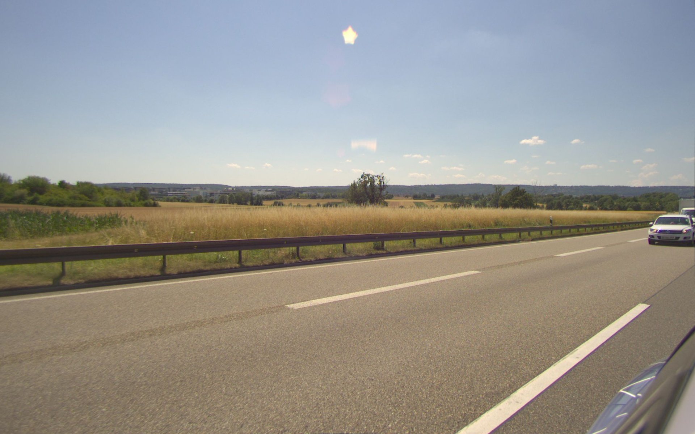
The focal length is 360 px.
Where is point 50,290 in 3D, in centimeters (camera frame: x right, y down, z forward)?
(-565, 145, 694)

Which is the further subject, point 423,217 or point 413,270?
point 423,217

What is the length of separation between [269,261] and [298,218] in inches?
209

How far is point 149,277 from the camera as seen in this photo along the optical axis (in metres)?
8.17

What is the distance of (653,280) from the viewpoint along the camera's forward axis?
835cm

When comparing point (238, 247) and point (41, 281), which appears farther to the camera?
point (238, 247)

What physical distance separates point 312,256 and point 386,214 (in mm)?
8794

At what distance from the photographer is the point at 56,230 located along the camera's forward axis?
17470 millimetres

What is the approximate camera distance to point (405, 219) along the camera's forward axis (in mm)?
19721

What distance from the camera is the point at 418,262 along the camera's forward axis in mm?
11236

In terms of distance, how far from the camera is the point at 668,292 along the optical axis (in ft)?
22.9

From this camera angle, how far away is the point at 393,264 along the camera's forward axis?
1074cm

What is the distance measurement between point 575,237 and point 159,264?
2492 centimetres

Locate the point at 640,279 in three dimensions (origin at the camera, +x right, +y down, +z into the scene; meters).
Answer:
(6.98, 1.49, 8.42)

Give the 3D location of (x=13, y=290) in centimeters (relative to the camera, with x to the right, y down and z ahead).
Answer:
(-613, 140, 669)

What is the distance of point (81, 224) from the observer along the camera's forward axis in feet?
67.2

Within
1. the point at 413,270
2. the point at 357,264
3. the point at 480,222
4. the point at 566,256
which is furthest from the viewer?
the point at 480,222

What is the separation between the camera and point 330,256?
11.7 m

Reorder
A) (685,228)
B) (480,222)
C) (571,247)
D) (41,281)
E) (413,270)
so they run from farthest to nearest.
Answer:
(480,222) > (685,228) > (571,247) > (413,270) > (41,281)

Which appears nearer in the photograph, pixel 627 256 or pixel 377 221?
pixel 627 256

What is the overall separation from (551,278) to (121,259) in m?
10.7

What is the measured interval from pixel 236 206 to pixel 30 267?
24.0 feet

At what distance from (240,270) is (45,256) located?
4040 millimetres
